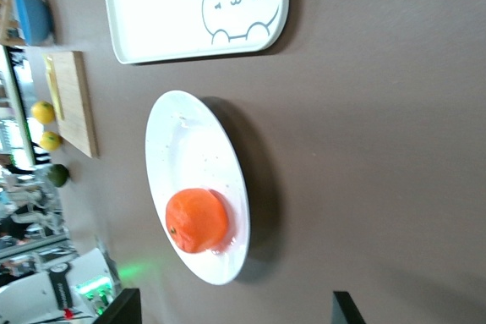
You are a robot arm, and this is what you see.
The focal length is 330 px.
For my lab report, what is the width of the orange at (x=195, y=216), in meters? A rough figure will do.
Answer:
0.07
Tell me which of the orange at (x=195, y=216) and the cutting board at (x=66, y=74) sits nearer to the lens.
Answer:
orange
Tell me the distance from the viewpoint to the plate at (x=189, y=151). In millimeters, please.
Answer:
414
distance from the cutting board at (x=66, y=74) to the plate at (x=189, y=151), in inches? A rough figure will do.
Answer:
22
